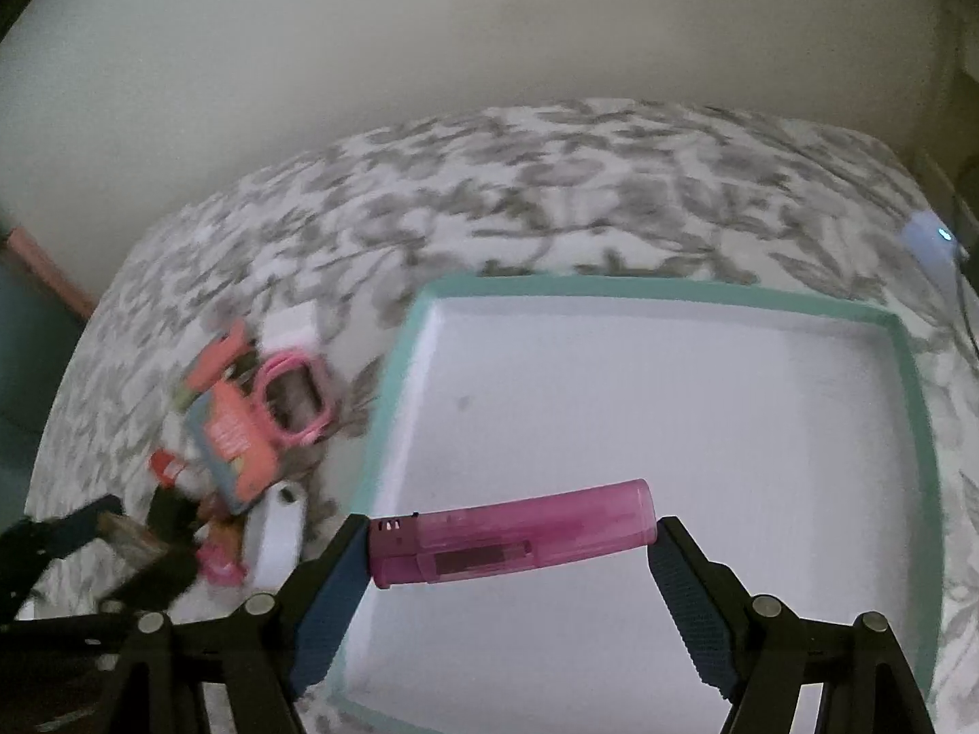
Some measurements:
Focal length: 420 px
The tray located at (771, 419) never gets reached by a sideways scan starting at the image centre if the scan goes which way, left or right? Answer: Left
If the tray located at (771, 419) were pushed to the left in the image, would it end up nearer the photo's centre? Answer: Yes
